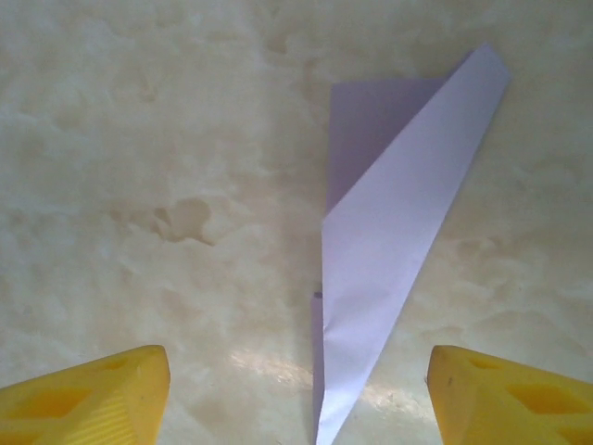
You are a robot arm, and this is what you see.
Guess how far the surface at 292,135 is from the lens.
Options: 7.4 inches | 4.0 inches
7.4 inches
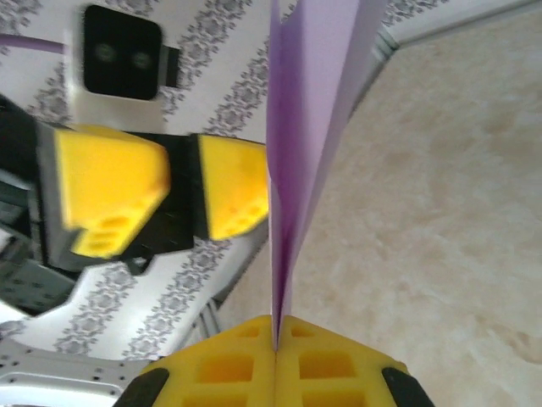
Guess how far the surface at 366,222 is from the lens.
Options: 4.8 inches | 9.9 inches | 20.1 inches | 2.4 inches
20.1 inches
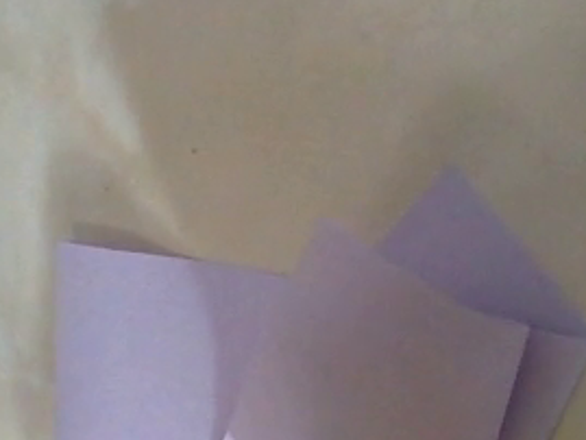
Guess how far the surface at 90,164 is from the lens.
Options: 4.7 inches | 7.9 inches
4.7 inches
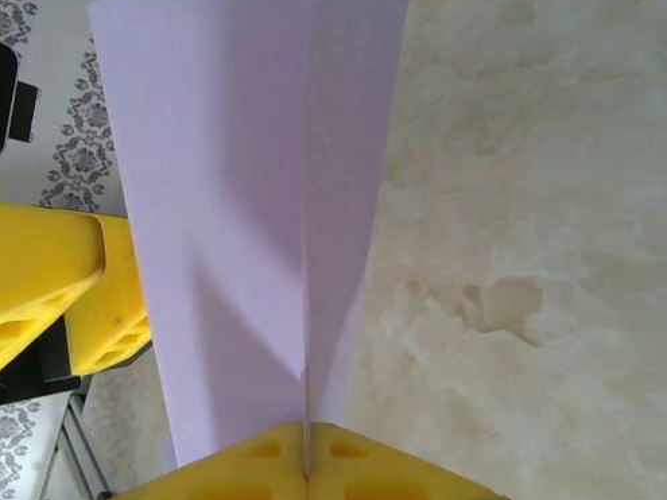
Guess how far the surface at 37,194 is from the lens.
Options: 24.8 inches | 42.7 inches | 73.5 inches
24.8 inches
